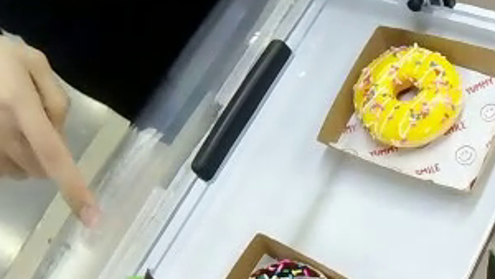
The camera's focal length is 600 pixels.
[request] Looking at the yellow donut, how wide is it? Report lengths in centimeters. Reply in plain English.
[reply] 8.9 cm or so.
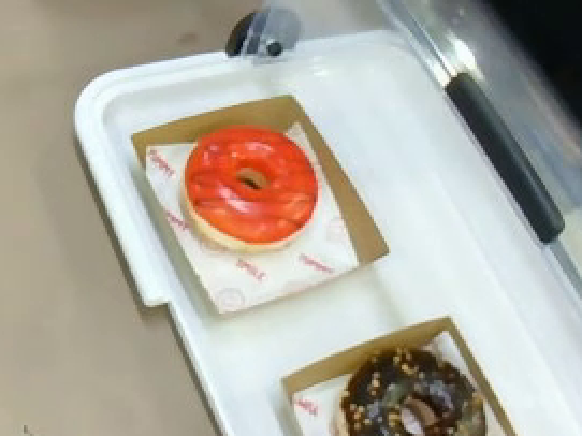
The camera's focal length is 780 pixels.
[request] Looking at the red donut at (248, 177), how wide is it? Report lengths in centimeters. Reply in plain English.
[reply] 8.7 cm or so.
